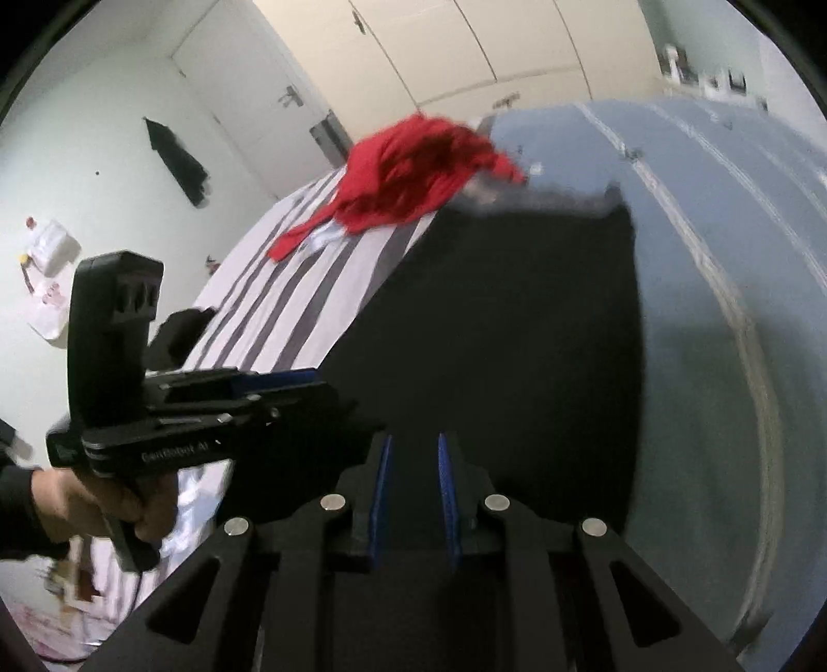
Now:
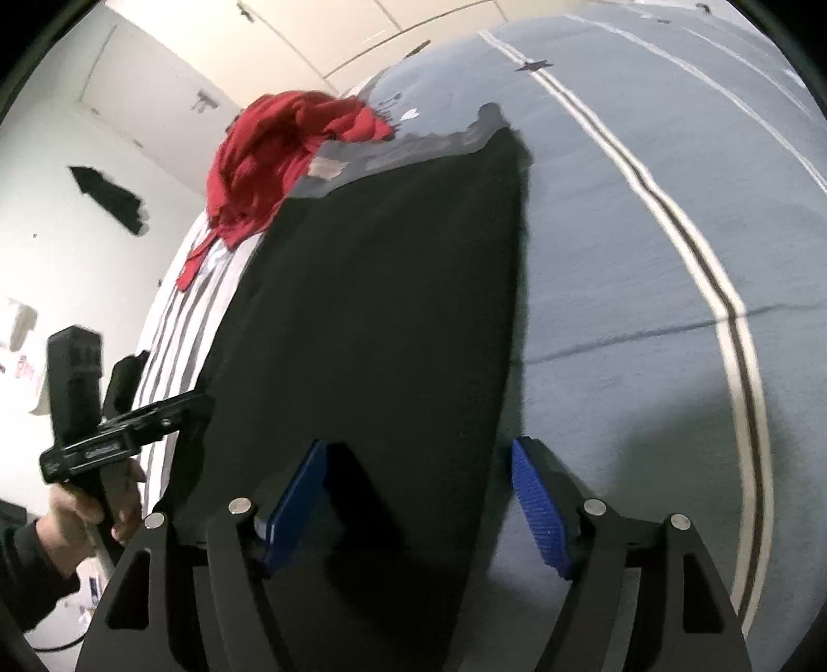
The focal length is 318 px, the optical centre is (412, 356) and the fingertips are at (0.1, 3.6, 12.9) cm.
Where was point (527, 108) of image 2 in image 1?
[633, 194]
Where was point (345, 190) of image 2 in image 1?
[502, 218]
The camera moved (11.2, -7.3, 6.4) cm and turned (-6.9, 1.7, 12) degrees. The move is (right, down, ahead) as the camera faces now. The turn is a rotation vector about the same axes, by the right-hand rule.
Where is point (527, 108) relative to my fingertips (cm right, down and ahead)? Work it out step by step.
Same point in image 1: (633, 194)
Lens distortion: too large to triangulate
Depth ≈ 19.1 cm
Right of the camera ≈ 9.6 cm
Down from the camera ≈ -20.7 cm
From the fingertips = (right, down, depth) - fingertips = (9.6, -20.7, 19.1) - (0.1, 3.6, 12.9) = (9.5, -24.3, 6.2) cm
Between the fingers? no
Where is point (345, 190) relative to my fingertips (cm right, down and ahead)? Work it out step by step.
Same point in image 1: (502, 218)
Lens distortion: too large to triangulate
Depth ≈ 23.1 cm
Right of the camera ≈ -5.5 cm
Down from the camera ≈ -13.7 cm
From the fingertips = (right, down, depth) - fingertips = (-5.5, -13.7, 23.1) - (0.1, 3.6, 12.9) = (-5.6, -17.3, 10.2) cm
Between the fingers? no
